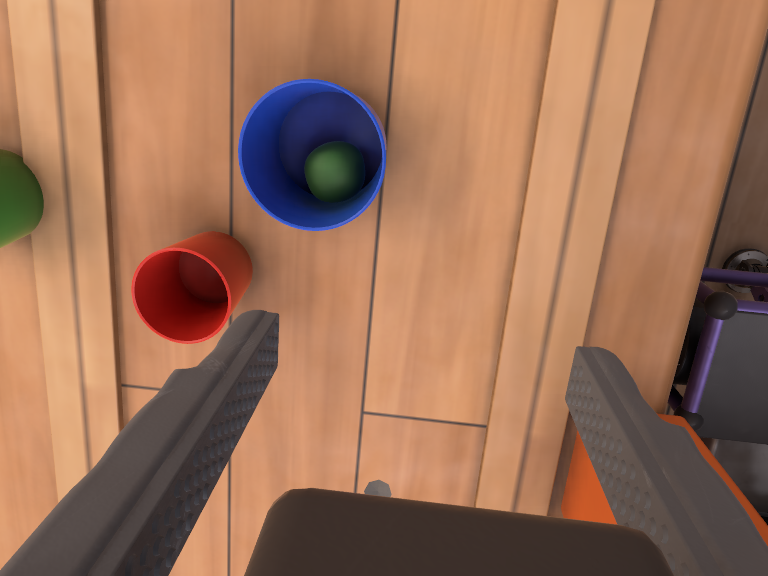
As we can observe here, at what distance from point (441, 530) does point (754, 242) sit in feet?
4.63

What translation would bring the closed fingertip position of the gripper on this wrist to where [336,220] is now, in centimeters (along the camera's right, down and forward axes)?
(-4.0, -6.0, 20.0)

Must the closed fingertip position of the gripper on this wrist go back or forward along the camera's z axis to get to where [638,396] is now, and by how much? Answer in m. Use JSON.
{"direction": "back", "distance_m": 0.029}

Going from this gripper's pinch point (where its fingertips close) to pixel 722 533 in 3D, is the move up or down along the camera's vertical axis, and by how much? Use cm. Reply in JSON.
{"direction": "down", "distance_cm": 2.0}

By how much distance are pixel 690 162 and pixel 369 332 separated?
0.26 meters

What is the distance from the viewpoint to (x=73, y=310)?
18.43 inches

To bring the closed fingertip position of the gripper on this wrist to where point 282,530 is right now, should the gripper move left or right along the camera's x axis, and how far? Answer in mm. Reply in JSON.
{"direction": "left", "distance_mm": 18}

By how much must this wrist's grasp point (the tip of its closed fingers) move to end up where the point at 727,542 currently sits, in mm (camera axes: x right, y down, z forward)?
(42, 21, -74)

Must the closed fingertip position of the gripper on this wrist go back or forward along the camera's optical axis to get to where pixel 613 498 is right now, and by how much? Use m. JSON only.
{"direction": "back", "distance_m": 0.044}

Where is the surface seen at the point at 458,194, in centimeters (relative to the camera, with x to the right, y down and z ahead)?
(5.3, -6.6, 42.7)

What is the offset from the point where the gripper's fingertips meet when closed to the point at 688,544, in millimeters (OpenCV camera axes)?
(36, 21, -74)

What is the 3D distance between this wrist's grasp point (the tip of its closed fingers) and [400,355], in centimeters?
30.4

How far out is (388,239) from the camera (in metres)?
0.44

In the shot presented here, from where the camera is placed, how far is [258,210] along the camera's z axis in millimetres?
441

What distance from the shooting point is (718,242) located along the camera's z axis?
1.24 m

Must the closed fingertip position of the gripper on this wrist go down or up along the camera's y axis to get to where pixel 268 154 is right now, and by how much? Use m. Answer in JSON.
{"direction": "up", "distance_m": 0.107}

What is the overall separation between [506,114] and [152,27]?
24.6 cm

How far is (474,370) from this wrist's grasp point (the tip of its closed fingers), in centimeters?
31.1

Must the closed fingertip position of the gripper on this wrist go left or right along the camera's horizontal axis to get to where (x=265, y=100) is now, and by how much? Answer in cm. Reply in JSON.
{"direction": "left", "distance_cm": 7.8}

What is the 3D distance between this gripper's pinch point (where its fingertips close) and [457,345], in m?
0.30
